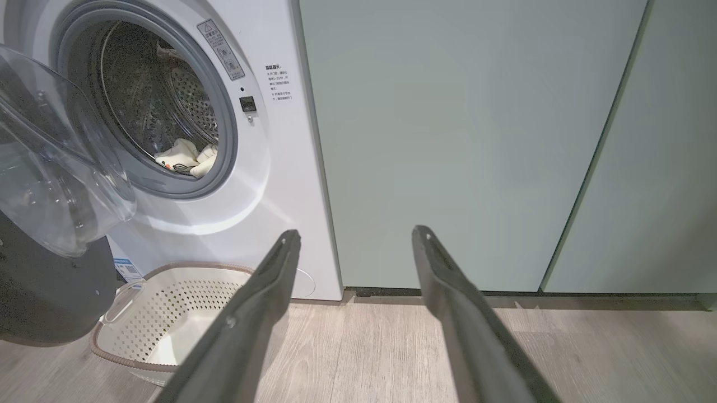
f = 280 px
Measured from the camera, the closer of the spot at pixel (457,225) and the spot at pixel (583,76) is the spot at pixel (583,76).
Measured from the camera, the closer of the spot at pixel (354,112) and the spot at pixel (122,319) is the spot at pixel (354,112).
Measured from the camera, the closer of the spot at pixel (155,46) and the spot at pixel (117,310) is the spot at pixel (117,310).
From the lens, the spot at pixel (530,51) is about 32.9 cm away.
